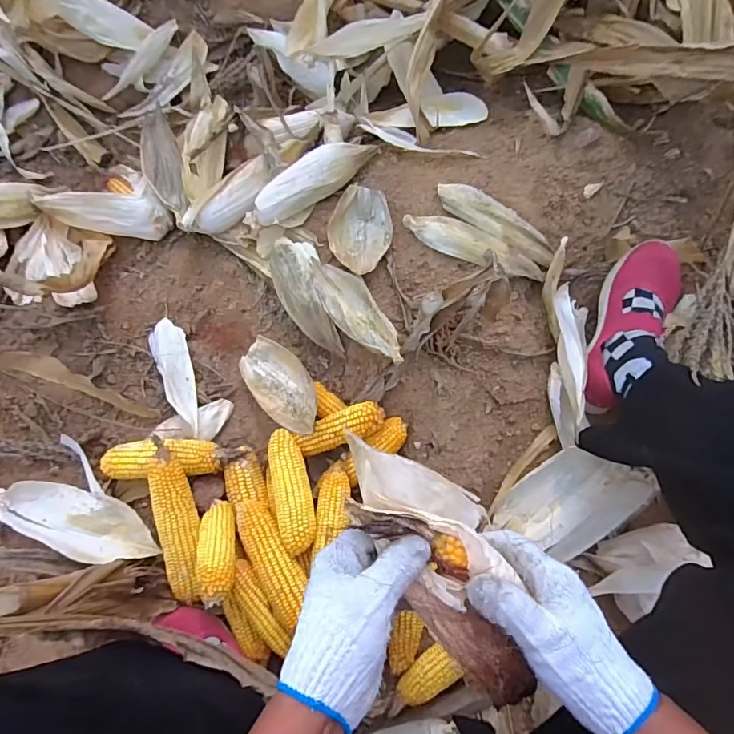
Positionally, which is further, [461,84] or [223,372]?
[461,84]

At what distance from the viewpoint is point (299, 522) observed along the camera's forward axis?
0.600 meters

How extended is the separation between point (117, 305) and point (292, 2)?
755mm

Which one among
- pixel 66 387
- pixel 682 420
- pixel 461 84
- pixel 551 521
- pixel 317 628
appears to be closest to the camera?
pixel 317 628

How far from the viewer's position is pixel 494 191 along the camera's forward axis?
73.9 centimetres

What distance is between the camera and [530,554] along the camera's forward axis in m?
0.340

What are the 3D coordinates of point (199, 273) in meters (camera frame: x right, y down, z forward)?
(-0.285, -0.159, 0.801)

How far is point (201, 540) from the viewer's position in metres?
0.609

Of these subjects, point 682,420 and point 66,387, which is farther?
point 66,387

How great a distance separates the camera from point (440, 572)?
0.329 m

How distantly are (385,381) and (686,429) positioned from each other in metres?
0.353

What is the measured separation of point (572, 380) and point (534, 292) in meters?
0.161

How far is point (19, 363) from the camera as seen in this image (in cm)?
70.0

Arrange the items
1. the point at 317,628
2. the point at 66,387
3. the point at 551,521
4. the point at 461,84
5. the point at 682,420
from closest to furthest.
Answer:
the point at 317,628, the point at 682,420, the point at 551,521, the point at 66,387, the point at 461,84

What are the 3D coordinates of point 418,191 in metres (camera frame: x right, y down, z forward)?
(0.084, -0.286, 0.763)

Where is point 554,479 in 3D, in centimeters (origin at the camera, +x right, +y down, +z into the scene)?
(25.9, 15.5, 64.8)

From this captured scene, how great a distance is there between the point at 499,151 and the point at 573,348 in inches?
14.40

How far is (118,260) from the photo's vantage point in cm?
81.0

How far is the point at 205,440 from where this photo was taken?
27.44 inches

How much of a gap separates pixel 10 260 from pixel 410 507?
2.616 ft

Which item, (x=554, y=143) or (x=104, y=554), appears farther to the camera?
(x=554, y=143)

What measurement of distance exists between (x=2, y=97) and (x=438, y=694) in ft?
4.284

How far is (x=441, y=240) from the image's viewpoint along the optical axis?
27.82 inches
